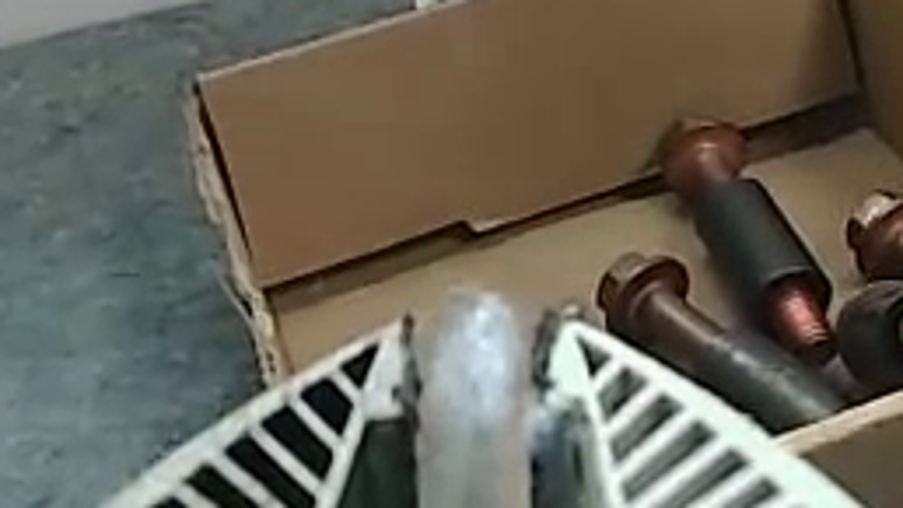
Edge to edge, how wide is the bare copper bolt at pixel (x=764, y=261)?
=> 0.7 inches
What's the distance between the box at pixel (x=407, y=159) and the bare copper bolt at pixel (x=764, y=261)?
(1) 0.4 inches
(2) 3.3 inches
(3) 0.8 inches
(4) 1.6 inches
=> 2
